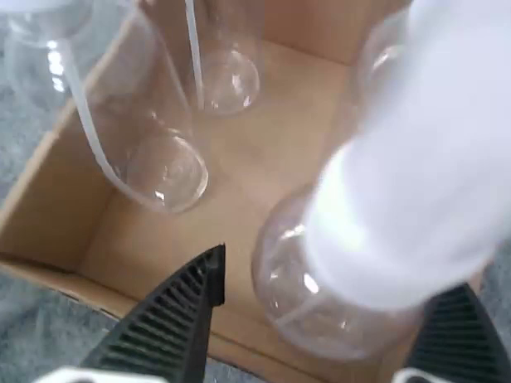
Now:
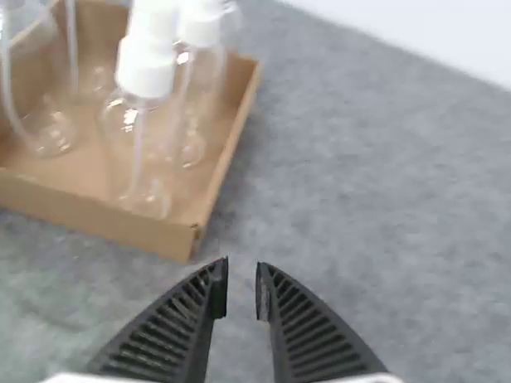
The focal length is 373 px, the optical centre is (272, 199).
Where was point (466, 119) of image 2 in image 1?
out of view
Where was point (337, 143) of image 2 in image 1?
out of view
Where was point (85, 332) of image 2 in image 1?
out of view
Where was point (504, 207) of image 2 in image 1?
out of view
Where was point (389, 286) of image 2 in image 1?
out of view
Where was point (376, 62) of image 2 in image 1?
out of view
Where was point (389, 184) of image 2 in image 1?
out of view
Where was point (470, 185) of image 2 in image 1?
out of view
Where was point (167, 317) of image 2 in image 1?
on the gripper
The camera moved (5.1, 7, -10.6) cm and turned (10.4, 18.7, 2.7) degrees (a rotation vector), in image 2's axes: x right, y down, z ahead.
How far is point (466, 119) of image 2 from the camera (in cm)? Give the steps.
Same point in image 1: out of view, so can't triangulate
Depth ≈ 44.9 cm
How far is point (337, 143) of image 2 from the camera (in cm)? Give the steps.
Same point in image 1: out of view, so can't triangulate
Depth ≈ 38.2 cm
